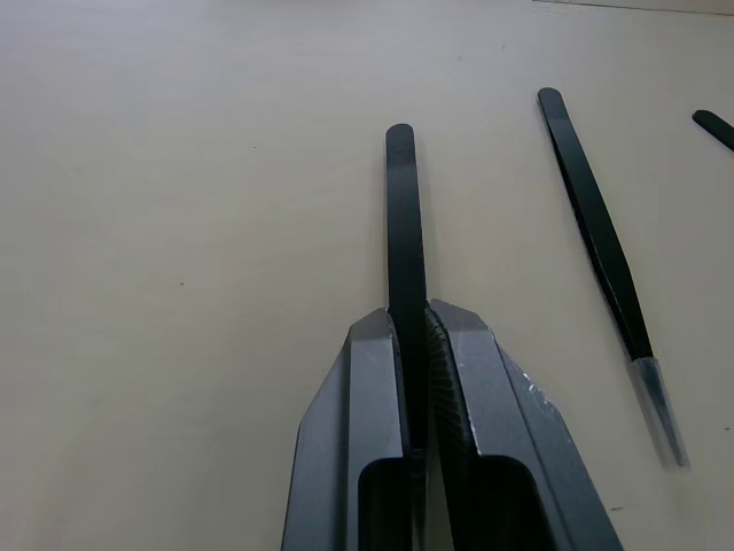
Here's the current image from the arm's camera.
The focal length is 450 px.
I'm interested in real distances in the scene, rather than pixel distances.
How far is point (588, 343) to point (221, 299)? No need to be exact.
Answer:
4 in
Identify whichever of point (254, 378) and point (330, 413) lies farther from the camera.
Answer:
Point (254, 378)
how far point (254, 378) from point (604, 347)
No need to be exact.
Answer:
3 in
